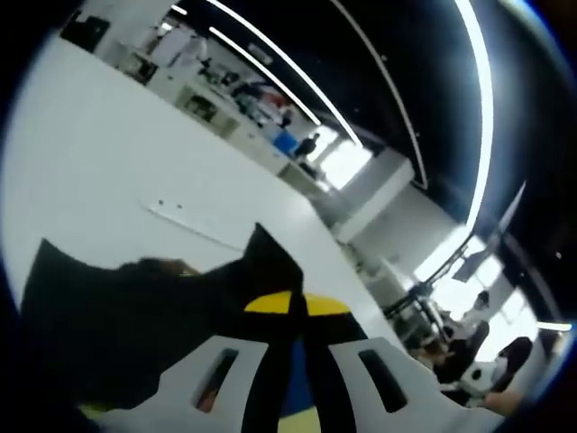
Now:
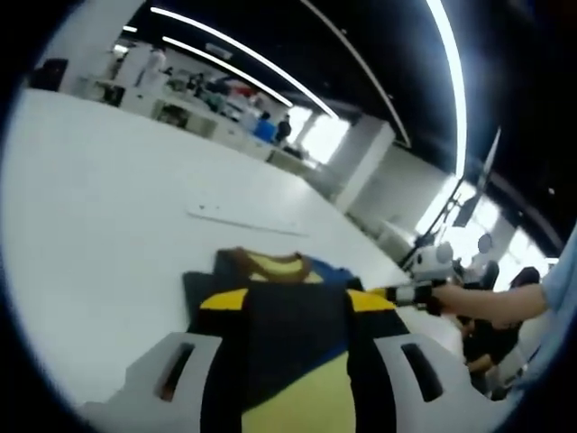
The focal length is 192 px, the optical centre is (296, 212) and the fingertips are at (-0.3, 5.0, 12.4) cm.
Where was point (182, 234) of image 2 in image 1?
[123, 227]
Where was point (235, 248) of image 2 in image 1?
[173, 260]
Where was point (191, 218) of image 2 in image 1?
[146, 215]
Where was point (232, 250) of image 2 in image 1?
[167, 261]
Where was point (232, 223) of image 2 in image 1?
[188, 229]
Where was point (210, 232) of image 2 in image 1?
[158, 234]
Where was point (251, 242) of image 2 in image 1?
[200, 257]
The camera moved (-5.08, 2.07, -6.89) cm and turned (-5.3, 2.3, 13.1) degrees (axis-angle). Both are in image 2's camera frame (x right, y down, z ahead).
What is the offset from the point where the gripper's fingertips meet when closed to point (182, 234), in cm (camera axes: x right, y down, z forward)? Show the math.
Same point in image 1: (123, 227)
Lens distortion: too large to triangulate
Depth ≈ 22.1 cm
Right of the camera ≈ -15.0 cm
Down from the camera ≈ 2.9 cm
From the fingertips = (right, down, depth) − fingertips = (-15.0, 2.9, 22.1) − (-0.3, 5.0, 12.4) = (-14.7, -2.1, 9.7) cm
Between the fingers? no
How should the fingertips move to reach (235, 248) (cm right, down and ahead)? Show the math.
Same point in image 1: (173, 260)
Lens distortion: too large to triangulate
Depth ≈ 25.6 cm
Right of the camera ≈ -8.4 cm
Down from the camera ≈ 5.0 cm
From the fingertips = (right, down, depth) − fingertips = (-8.4, 5.0, 25.6) − (-0.3, 5.0, 12.4) = (-8.1, 0.0, 13.2) cm
Between the fingers? no
